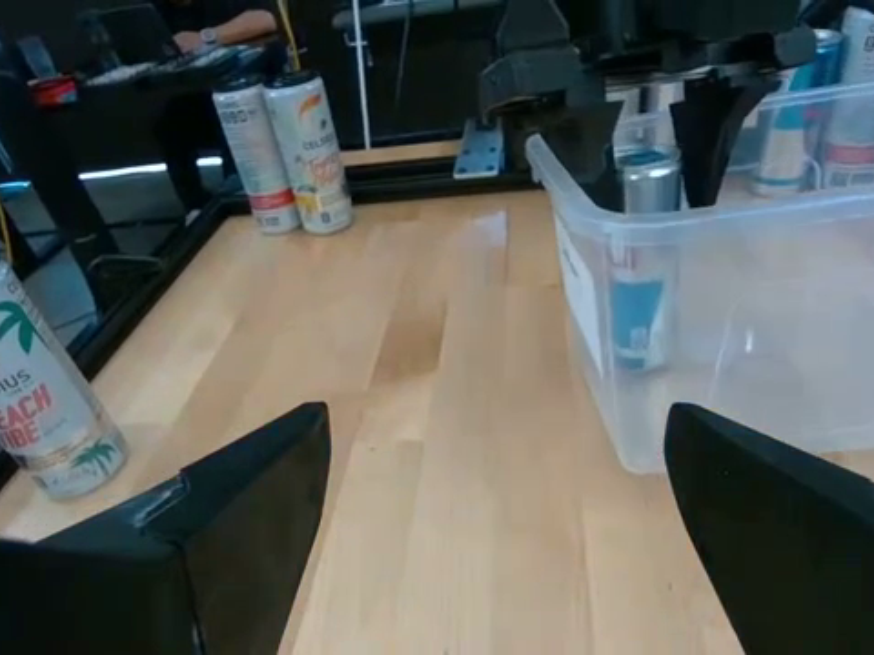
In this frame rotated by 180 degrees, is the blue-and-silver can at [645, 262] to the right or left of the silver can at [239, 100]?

Left

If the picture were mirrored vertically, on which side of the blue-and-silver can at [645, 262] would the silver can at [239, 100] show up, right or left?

Left

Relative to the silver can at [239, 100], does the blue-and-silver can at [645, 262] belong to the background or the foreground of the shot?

The foreground

